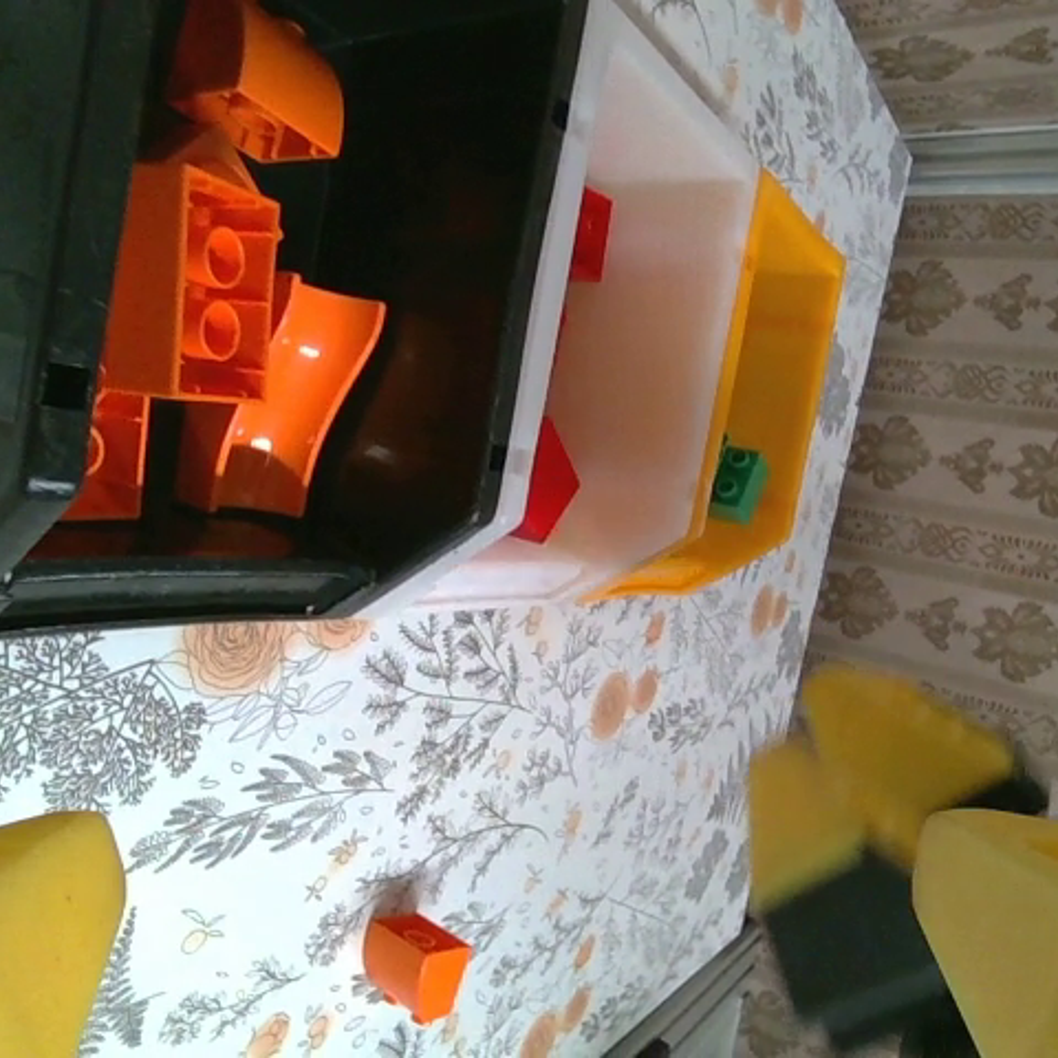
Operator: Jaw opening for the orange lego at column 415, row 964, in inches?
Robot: 1.7 in
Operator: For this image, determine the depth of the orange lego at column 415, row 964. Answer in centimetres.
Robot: 33.3 cm
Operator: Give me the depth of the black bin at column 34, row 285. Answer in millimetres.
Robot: 132 mm
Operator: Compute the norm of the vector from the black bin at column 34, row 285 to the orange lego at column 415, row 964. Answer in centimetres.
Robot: 29.0 cm
